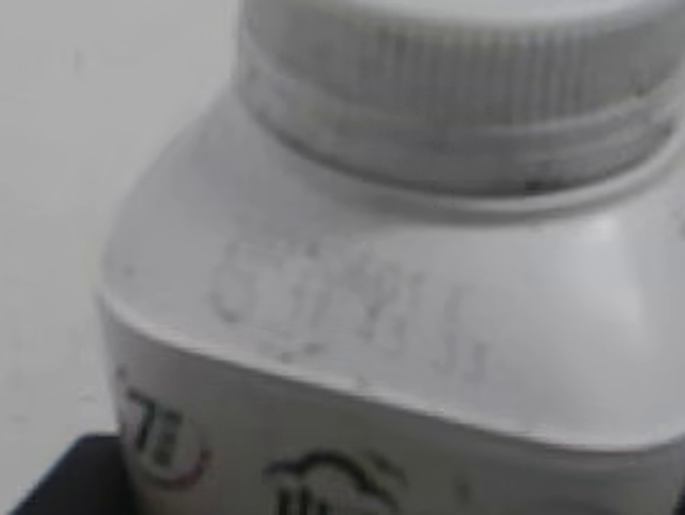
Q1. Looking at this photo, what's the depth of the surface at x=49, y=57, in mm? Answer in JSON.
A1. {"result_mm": 311}

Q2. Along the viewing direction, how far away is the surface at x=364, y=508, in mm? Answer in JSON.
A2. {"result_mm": 91}

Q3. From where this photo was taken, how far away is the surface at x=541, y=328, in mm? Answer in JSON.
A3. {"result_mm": 87}

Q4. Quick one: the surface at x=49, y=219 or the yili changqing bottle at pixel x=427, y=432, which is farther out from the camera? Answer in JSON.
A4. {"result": "surface at x=49, y=219"}

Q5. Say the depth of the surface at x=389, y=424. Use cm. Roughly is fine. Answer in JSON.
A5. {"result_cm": 9}

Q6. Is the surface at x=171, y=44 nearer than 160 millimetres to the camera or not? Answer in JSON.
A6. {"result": false}

